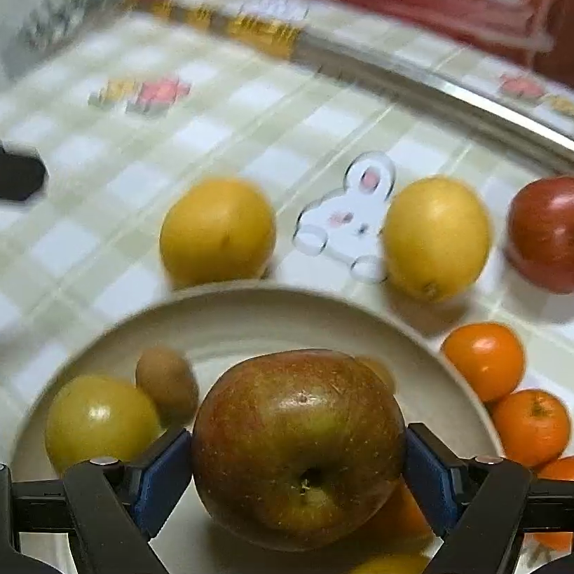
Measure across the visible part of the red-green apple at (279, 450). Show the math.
Physical size ≈ 5.4 cm
Edge pixels: (192, 450), (404, 450)
Size in the image = 404 - 192 = 212 px
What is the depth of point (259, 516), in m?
0.123
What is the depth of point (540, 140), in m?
0.314
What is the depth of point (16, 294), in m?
0.264
